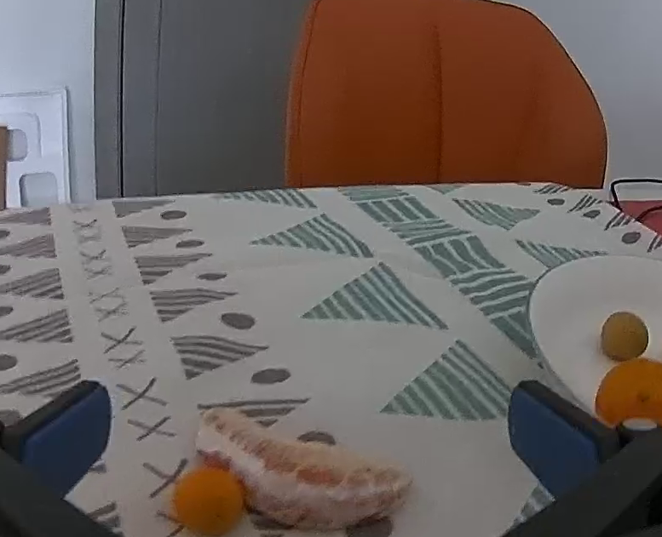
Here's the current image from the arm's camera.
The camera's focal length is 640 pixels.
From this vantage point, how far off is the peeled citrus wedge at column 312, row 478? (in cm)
22.1 cm

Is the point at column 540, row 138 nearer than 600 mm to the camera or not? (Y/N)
N

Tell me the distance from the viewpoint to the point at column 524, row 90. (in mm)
825 mm

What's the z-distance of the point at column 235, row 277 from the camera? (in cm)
36.9 cm

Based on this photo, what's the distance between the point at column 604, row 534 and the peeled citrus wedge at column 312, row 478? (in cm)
16.4 cm

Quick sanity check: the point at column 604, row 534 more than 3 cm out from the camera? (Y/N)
Y

